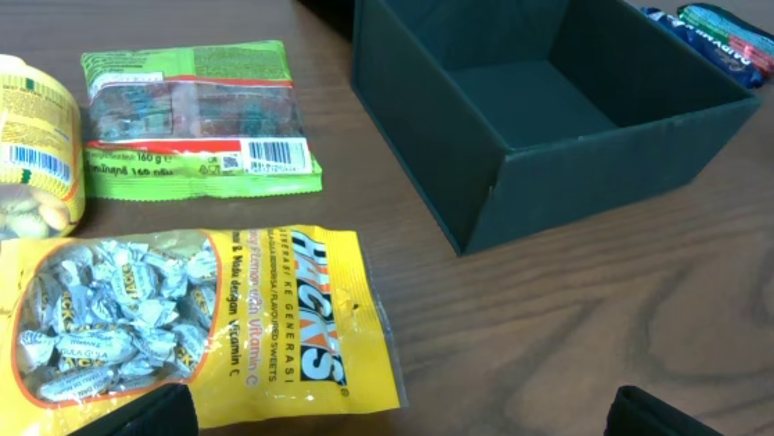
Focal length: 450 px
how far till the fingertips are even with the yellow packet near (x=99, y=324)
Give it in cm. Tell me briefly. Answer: 8.0cm or so.
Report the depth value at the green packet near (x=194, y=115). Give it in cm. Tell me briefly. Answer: Roughly 27.2cm from the viewpoint.
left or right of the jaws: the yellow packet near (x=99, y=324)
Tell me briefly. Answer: Confirmed: left.
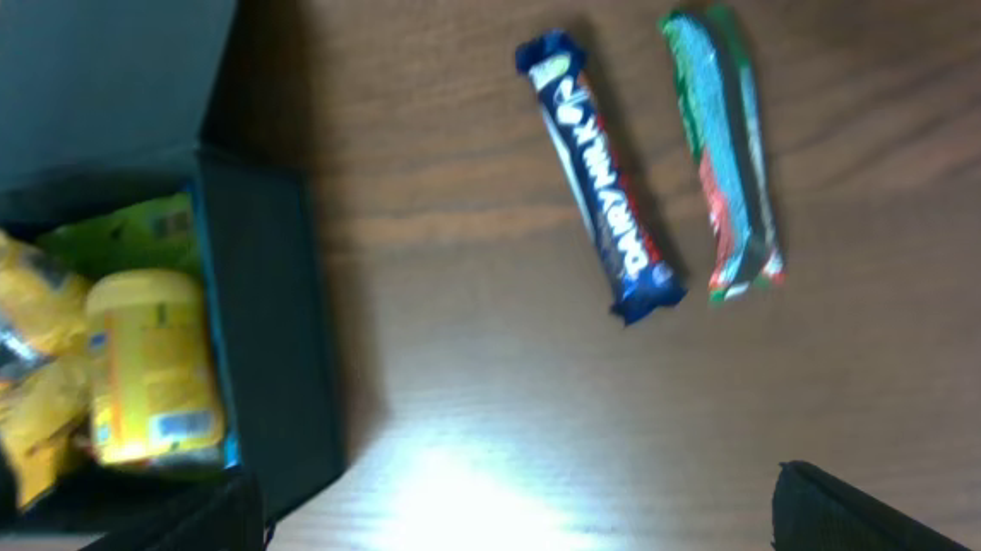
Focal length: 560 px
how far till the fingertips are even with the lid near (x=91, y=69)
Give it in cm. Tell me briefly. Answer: 24.2cm or so.
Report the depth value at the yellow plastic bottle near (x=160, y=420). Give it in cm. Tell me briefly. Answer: Roughly 26.0cm from the viewpoint.
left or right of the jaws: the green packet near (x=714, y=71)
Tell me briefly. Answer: Confirmed: right.
